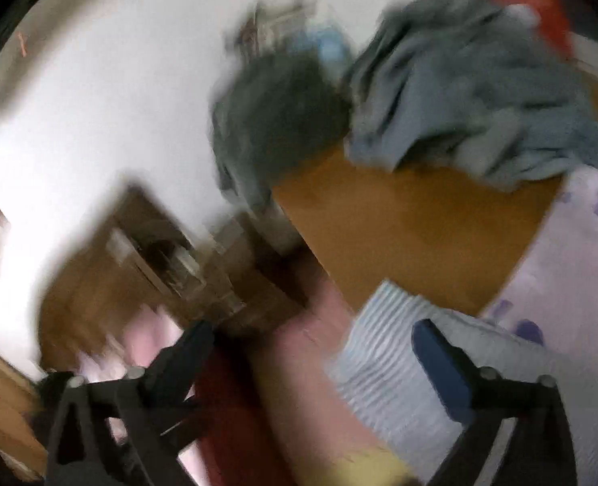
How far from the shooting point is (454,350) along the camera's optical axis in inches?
2.91

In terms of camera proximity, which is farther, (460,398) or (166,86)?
(166,86)

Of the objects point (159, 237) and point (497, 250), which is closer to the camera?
point (497, 250)

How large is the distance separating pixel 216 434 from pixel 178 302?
53.3 centimetres

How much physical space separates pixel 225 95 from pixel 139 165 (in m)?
0.736

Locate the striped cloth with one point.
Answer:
(392, 366)

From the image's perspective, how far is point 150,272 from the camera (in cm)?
97.1

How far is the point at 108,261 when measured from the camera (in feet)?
2.938

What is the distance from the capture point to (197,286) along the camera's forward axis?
33.85 inches

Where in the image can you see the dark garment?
[280,120]

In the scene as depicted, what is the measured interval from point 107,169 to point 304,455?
140.3 cm

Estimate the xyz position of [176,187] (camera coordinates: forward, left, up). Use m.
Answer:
(0.933, 0.517, 0.237)

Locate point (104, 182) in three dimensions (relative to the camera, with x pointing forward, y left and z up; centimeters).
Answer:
(78.8, 83.0, 26.4)

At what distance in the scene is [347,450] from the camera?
64.3cm

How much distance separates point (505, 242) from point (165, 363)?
0.694ft

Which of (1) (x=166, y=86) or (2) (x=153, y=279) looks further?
(2) (x=153, y=279)

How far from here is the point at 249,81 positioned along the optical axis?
0.308m

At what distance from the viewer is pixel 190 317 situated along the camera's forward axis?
901 millimetres

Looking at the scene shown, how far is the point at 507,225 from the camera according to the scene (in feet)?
0.453
